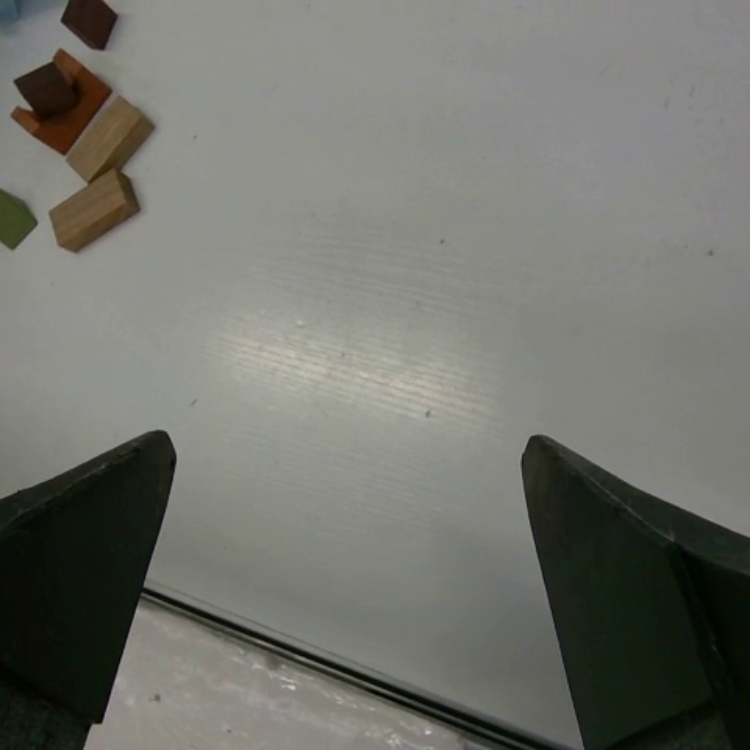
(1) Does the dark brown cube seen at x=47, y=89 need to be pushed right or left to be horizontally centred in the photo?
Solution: right
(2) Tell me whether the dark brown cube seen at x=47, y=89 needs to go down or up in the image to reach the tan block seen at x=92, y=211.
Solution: down
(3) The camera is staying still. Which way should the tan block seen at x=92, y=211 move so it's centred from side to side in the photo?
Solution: right
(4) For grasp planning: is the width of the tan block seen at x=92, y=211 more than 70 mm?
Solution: nope
